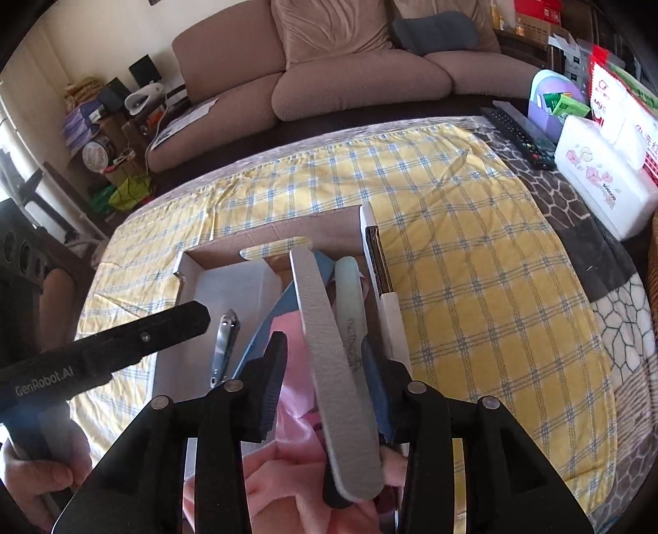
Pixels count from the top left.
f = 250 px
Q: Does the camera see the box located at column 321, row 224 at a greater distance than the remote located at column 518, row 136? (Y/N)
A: N
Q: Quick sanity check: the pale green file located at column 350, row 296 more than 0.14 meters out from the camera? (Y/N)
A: Y
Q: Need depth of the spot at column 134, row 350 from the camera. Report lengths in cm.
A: 9.2 centimeters
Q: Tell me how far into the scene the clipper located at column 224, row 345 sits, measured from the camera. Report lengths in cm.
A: 16.4 centimeters
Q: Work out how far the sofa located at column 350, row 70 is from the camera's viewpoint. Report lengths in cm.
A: 67.1 centimeters
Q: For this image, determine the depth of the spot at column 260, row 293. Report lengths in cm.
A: 19.0 centimeters
